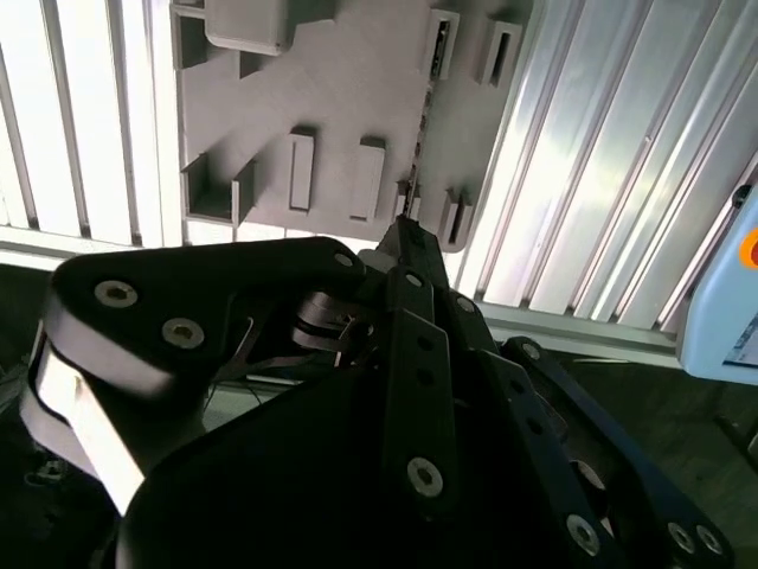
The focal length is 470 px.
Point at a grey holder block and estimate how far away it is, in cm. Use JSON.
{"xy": [501, 44], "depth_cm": 27.2}
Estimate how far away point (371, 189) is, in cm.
32.5
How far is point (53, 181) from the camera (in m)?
0.347
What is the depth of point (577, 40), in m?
0.288
